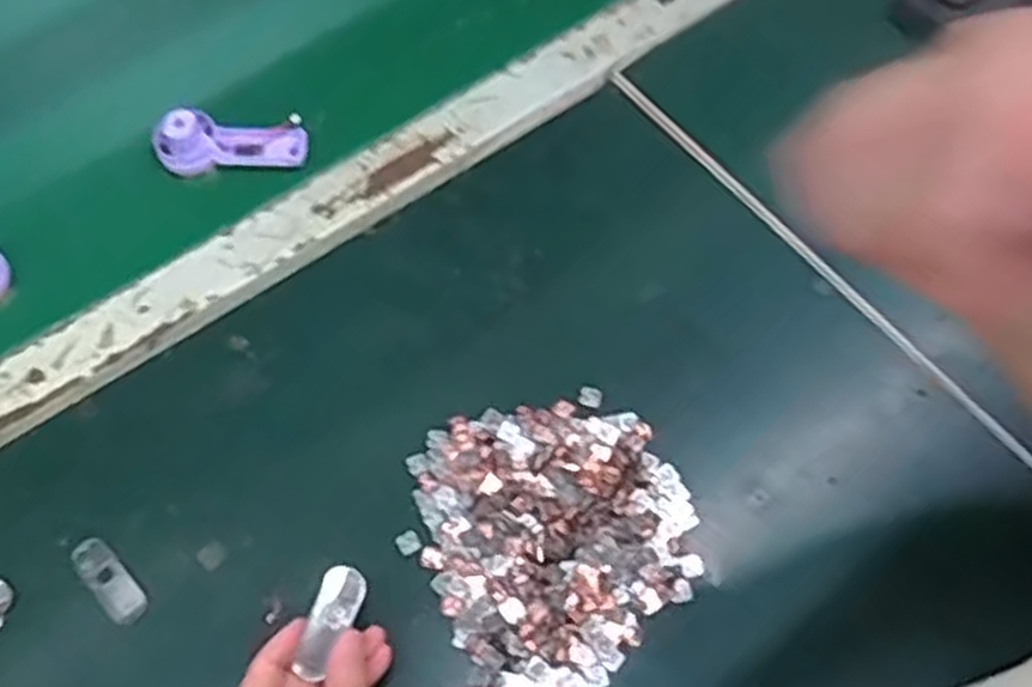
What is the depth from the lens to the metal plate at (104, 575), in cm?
48.1
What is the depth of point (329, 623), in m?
0.418
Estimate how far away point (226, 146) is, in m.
0.591
